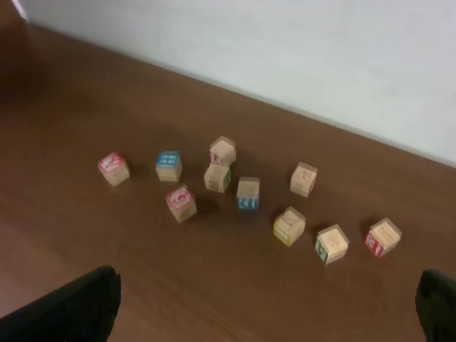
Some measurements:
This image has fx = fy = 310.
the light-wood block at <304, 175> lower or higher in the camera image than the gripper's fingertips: Higher.
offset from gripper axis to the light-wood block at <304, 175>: Right 54mm, down 129mm.
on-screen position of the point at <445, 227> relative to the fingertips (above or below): Above.
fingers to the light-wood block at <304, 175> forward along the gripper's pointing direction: 350mm.
